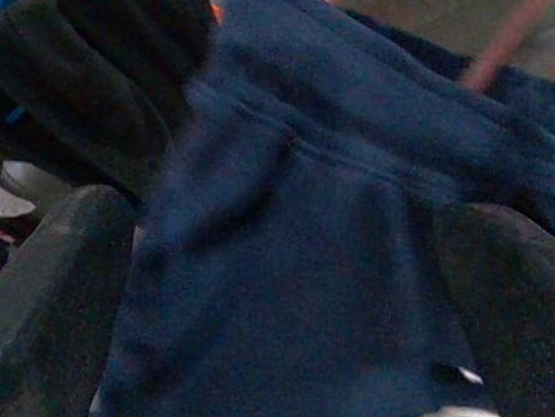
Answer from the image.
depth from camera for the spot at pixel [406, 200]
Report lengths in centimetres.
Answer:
Approximately 13.0 centimetres.
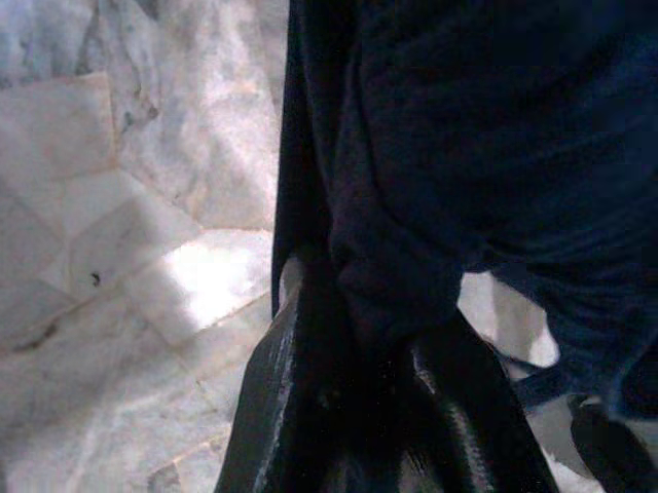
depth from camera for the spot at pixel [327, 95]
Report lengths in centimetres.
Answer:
Approximately 7.7 centimetres.
